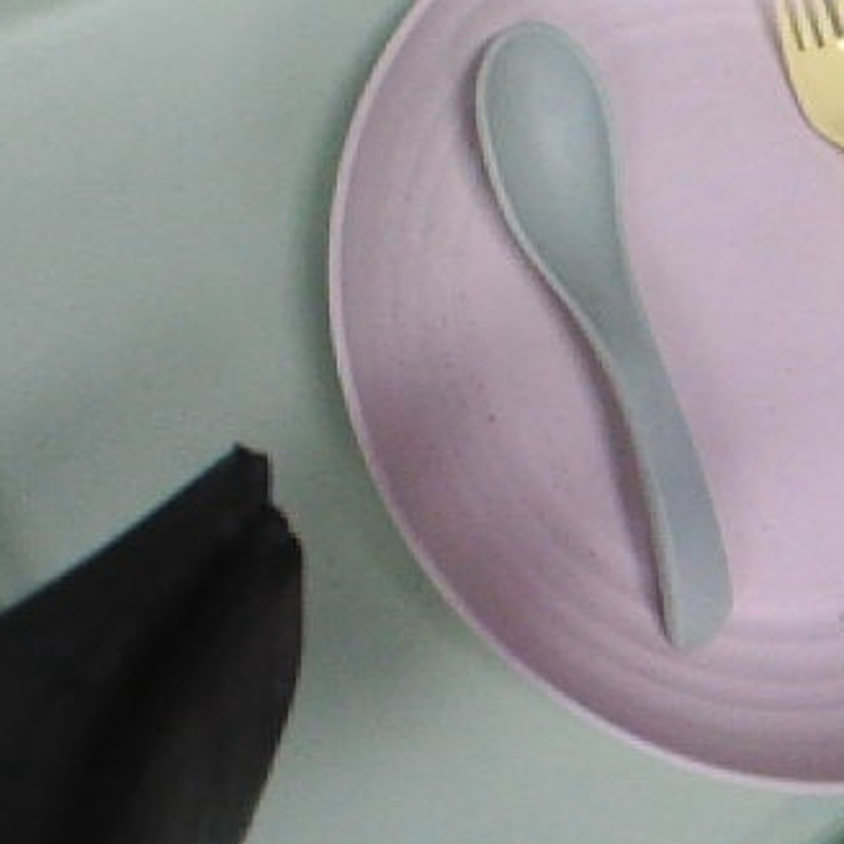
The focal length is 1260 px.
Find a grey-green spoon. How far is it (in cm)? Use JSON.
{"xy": [544, 114], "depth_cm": 29.5}
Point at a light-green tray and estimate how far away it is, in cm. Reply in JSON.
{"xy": [63, 171], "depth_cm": 27.3}
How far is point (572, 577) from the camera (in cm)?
28.3
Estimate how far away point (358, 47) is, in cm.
30.1
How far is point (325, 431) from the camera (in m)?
0.275
